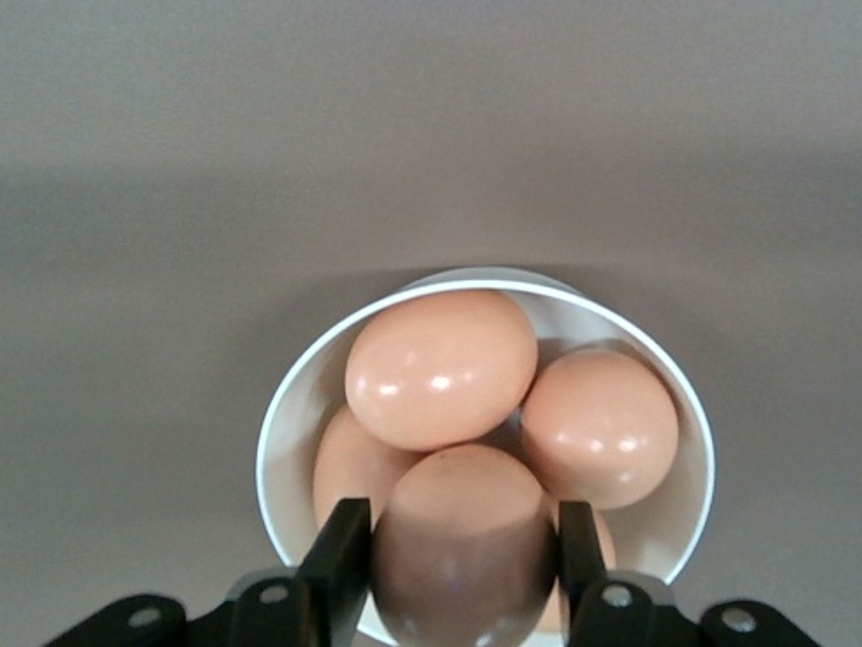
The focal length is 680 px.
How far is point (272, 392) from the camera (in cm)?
21.9
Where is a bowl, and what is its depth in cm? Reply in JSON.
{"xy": [658, 529], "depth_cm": 19.0}
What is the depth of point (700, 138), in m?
0.193
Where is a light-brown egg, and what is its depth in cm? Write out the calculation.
Position in the image: (600, 415)
Opposite edges: (600, 349), (600, 508)
Apparent size = 508 − 349 = 159 px
Actual size ≈ 4.1 cm
Distance = focal length × actual size ÷ apparent size = 680 × 4.1 ÷ 159 = 17.5 cm
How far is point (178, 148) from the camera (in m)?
0.191
